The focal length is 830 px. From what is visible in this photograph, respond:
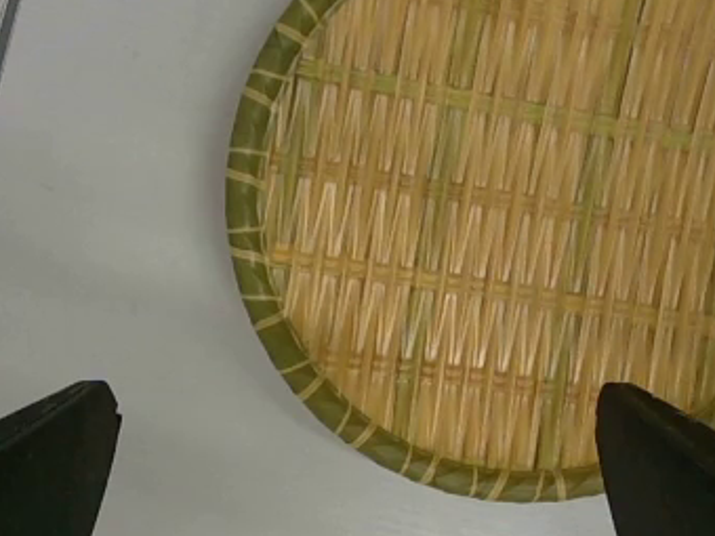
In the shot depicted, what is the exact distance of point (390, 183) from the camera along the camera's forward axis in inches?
9.62

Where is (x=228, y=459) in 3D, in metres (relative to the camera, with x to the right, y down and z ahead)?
(-0.041, 0.061, 0.262)

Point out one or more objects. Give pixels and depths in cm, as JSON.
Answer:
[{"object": "green-rimmed woven plate", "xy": [535, 183], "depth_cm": 24.7}]

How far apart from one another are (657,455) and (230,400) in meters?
0.17

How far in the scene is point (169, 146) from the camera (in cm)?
25.4

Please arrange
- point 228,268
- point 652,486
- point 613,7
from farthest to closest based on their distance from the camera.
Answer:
1. point 228,268
2. point 613,7
3. point 652,486

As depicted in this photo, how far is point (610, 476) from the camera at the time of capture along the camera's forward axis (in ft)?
0.45

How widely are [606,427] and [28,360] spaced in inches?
7.41

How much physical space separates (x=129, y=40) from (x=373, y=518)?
166mm

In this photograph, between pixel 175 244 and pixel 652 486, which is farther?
pixel 175 244

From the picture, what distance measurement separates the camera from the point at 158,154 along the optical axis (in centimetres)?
25.5

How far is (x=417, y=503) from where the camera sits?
0.862 ft

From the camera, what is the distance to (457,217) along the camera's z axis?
9.71 inches

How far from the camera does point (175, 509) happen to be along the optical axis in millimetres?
263

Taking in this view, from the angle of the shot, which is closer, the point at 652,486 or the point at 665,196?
the point at 652,486

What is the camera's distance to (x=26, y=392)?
260 mm

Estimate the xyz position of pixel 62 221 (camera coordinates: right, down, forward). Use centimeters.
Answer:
(-9.0, -1.4, 25.6)

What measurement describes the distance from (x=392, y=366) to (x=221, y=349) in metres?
0.06
